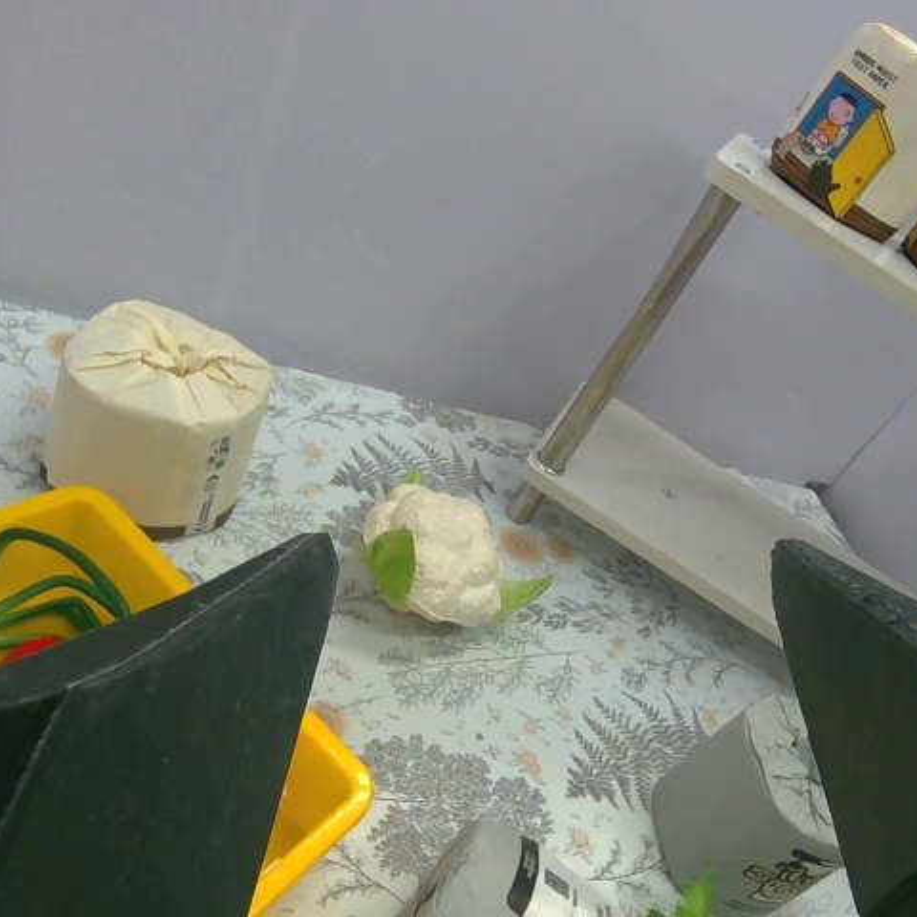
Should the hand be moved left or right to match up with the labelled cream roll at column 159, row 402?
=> left
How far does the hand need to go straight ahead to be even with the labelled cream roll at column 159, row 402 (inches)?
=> 8.6
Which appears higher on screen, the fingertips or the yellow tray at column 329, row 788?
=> the fingertips
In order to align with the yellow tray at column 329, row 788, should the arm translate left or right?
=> left
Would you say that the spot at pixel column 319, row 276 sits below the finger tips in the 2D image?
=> no
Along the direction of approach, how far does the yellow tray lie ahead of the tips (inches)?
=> 1.3
